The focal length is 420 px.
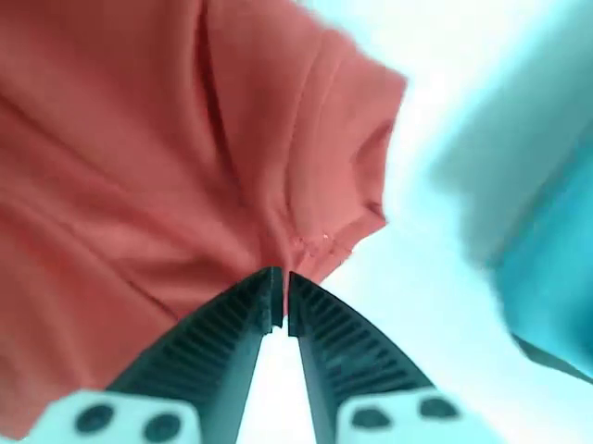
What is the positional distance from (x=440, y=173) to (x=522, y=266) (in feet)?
0.16

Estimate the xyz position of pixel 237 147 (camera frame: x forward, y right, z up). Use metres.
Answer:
(0.142, -0.023, 0.025)

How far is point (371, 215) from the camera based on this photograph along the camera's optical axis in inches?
6.08

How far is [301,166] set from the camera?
0.14 metres

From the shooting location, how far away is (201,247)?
15.2cm

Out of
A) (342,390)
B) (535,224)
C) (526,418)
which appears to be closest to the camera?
(342,390)

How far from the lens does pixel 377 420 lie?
0.242 ft

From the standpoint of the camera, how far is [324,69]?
0.13 m

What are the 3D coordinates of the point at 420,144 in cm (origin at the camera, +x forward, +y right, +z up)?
(14.8, 4.0, 2.8)

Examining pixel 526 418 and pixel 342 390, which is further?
pixel 526 418

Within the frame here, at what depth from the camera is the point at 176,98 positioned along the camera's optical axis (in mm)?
137

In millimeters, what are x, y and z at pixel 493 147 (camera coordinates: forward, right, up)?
(150, 67, 27)

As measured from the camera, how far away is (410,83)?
0.464 feet

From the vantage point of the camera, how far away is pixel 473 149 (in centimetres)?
15.0

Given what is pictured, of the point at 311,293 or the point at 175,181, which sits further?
the point at 175,181

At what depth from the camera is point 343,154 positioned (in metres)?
0.14

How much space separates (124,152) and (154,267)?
43mm

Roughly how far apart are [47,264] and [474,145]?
15.9 centimetres

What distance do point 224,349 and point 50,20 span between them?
0.380 ft

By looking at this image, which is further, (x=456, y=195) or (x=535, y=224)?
(x=456, y=195)

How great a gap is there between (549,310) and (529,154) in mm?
65

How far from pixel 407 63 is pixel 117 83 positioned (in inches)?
3.76

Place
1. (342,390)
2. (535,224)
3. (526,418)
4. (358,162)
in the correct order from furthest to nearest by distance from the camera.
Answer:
(526,418), (358,162), (535,224), (342,390)
